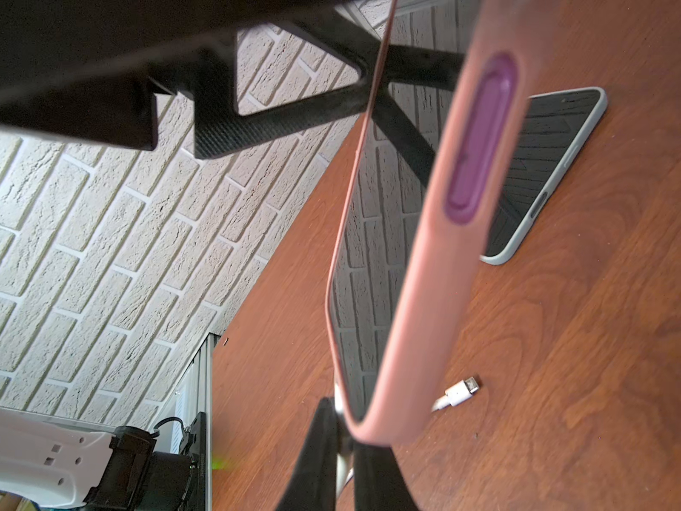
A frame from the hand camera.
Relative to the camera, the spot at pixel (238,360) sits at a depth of 0.521m.
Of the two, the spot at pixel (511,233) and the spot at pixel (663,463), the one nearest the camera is the spot at pixel (663,463).
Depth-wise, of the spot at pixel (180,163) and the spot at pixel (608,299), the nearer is the spot at pixel (608,299).
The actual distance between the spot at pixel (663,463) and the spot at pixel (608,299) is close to 0.075m.
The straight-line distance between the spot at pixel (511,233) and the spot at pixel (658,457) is 0.139m.
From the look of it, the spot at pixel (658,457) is 0.127m from the camera.
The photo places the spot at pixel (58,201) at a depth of 0.512m.
